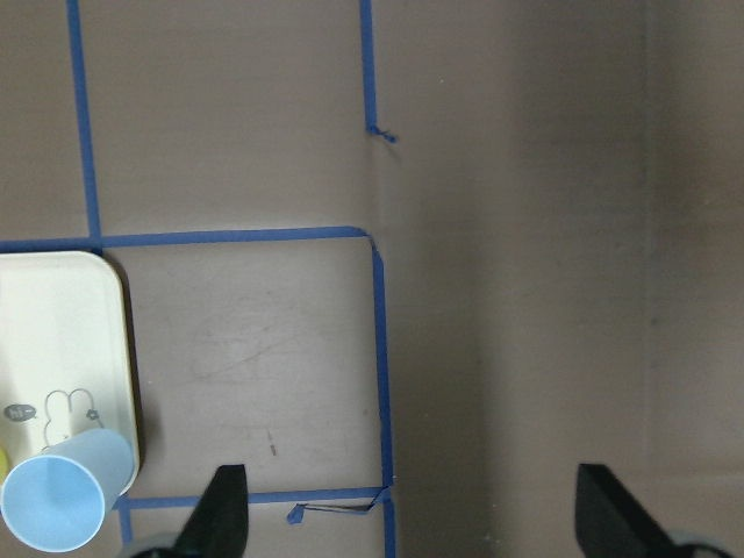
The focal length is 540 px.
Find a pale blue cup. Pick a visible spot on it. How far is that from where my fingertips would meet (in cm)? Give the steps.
Where the fingertips would meet: at (416, 474), depth ≈ 16.0 cm
Pale blue cup: at (61, 493), depth ≈ 41.4 cm
Forward = object depth − fingertip depth = 41.4 − 16.0 = 25.4 cm
Right of the fingertips ≈ -25.4 cm
Down from the fingertips ≈ 10.6 cm
Straight-line distance = √(forward² + right² + down²) = √(25.4² + (-25.4)² + 10.6²) = 37.5 cm
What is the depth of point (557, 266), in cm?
46.0
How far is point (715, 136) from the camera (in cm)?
44.6
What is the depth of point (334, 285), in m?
0.464
